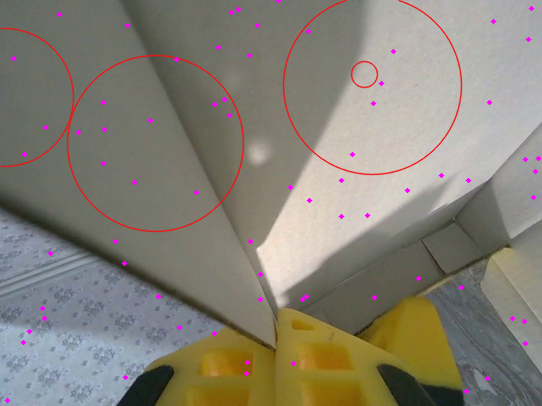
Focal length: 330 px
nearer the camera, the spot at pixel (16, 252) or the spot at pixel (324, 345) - the spot at pixel (324, 345)
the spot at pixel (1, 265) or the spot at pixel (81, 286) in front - the spot at pixel (1, 265)
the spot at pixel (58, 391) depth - 0.755 m
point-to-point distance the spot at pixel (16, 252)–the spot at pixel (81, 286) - 0.182 m
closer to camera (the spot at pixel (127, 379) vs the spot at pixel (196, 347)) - the spot at pixel (196, 347)
